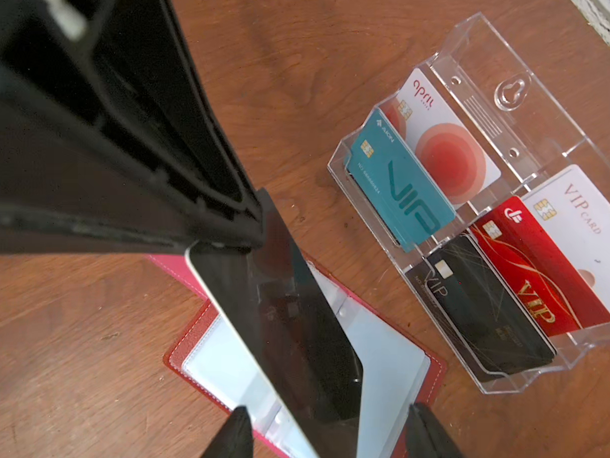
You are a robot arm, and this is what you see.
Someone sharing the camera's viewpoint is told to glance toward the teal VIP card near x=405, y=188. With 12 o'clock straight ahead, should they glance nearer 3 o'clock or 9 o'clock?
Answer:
3 o'clock
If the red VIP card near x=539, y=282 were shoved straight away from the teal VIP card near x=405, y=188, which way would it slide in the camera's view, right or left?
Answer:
right
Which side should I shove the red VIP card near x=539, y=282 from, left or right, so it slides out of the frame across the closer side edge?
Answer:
left
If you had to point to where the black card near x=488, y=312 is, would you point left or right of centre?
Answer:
right
